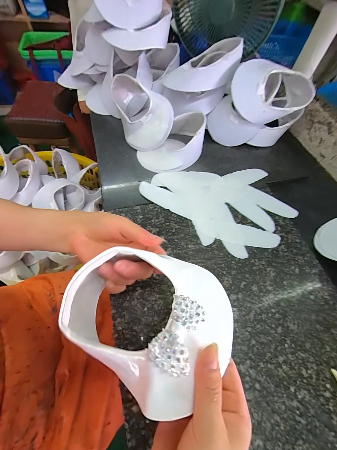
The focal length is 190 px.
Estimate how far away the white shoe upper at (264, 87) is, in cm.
40.6
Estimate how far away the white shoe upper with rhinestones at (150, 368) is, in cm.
18.7
